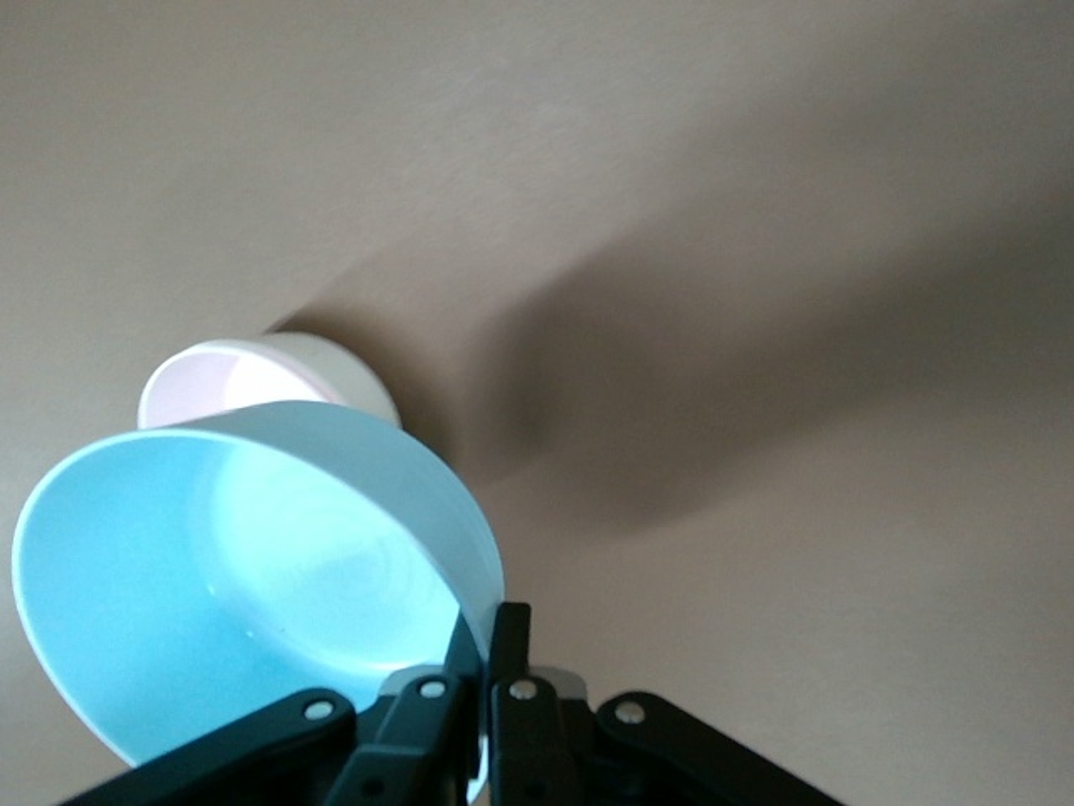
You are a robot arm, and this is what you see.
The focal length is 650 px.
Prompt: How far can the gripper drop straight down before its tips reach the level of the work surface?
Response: 140 mm

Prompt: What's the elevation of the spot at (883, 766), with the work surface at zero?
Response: 0 mm

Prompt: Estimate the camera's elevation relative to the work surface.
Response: 256 mm

